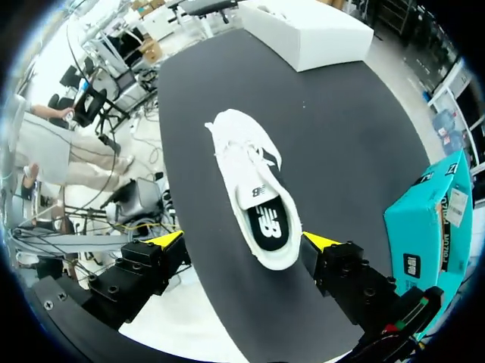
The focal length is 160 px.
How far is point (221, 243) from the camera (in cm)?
28.9
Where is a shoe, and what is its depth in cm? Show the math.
Position in the image: (248, 156)
Opposite edges: (229, 198), (281, 181)
Span in pixels = √((281 - 229)² + (198 - 181)²) = 55 px
Physical span ≈ 7.4 cm
Depth = focal length × physical span / span in pixels = 160 × 7.4 / 55 = 21.5 cm
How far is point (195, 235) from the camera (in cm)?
30.1
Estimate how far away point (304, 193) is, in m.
0.283
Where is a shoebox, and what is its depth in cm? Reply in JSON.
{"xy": [311, 48], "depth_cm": 26.8}
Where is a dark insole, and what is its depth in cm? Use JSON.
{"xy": [268, 219], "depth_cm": 21.8}
